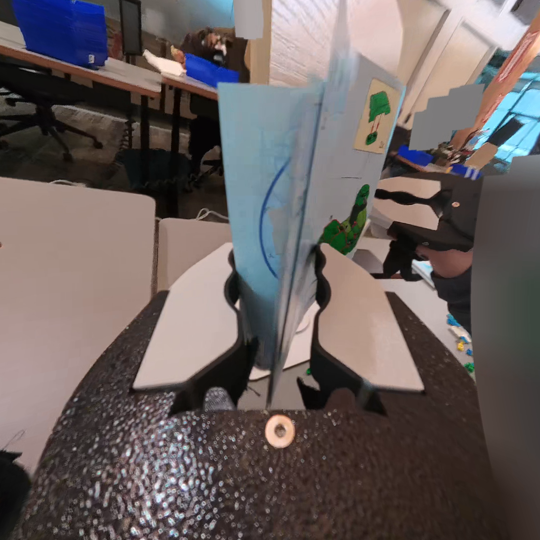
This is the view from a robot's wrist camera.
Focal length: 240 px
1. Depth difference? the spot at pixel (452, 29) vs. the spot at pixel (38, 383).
~120.4 inches
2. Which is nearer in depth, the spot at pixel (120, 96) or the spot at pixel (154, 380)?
The spot at pixel (154, 380)
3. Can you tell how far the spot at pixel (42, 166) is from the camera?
~68.8 inches
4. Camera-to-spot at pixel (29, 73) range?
~41.4 inches
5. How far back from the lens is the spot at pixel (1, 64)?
~41.4 inches
